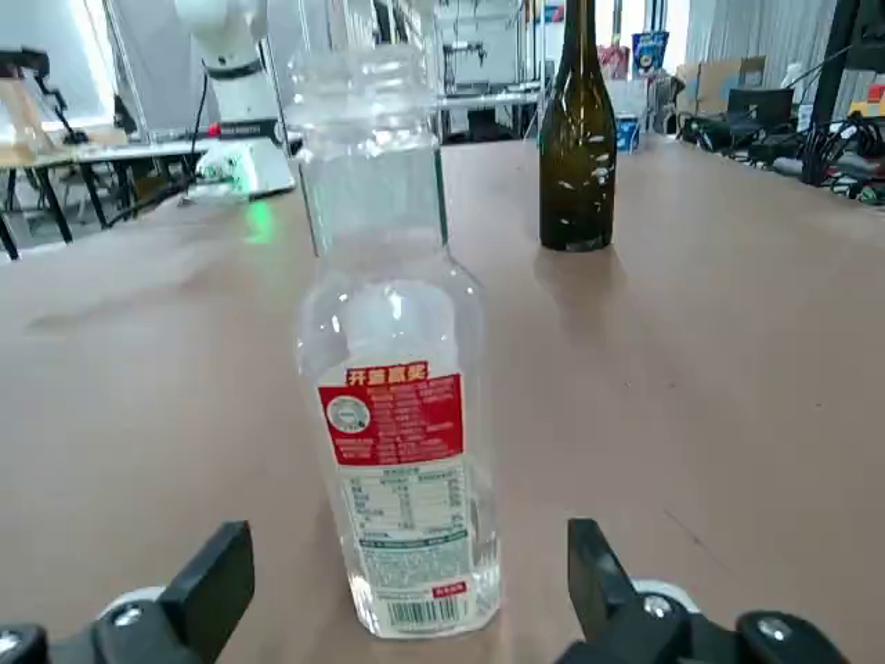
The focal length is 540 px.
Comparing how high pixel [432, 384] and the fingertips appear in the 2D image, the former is higher.
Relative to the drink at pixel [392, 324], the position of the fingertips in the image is lower.
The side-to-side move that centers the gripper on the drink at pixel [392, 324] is 0.2 inches to the left.
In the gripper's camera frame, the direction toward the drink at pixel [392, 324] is up.
